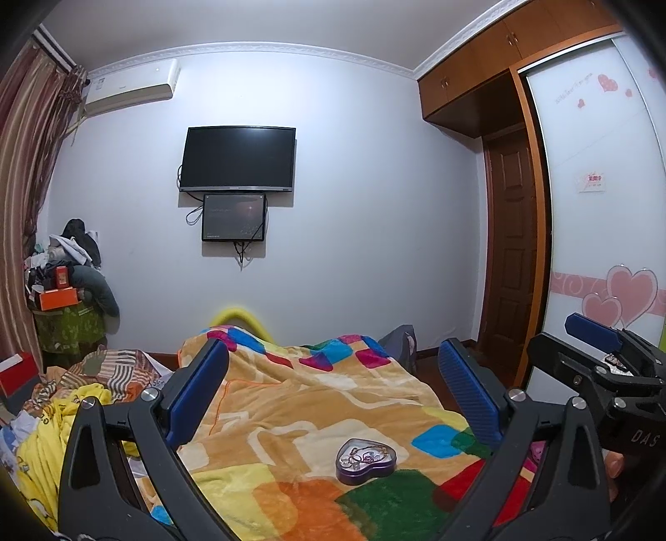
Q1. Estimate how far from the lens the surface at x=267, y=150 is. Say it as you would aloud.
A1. one hundred forty-three centimetres

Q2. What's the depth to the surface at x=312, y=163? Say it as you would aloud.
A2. one hundred fifty-nine centimetres

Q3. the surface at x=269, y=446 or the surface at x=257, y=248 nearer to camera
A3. the surface at x=269, y=446

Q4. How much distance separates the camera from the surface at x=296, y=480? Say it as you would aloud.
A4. twenty-eight centimetres

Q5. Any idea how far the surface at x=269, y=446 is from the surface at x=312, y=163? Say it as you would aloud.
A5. one hundred fifty-nine centimetres

